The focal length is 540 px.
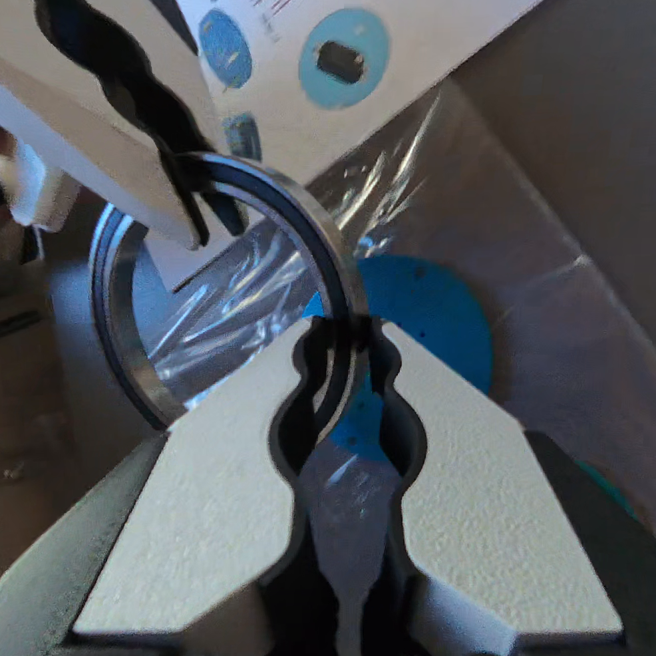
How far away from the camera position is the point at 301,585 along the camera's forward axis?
0.070 m

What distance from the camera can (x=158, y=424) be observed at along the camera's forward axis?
0.171 m

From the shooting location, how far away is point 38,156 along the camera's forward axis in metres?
0.160

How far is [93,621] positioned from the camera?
0.063m

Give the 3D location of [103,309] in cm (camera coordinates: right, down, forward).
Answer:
(-7.0, -0.3, 17.4)

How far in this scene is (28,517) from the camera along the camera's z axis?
0.940 feet

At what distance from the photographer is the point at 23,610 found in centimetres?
6.5

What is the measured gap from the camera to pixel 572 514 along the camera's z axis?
75 millimetres

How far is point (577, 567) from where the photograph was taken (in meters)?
0.066

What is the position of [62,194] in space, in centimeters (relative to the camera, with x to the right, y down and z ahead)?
(-7.9, -3.7, 17.0)

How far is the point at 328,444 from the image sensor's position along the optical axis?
8.62 inches

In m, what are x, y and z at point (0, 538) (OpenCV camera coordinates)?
(-0.169, 0.113, 0.276)
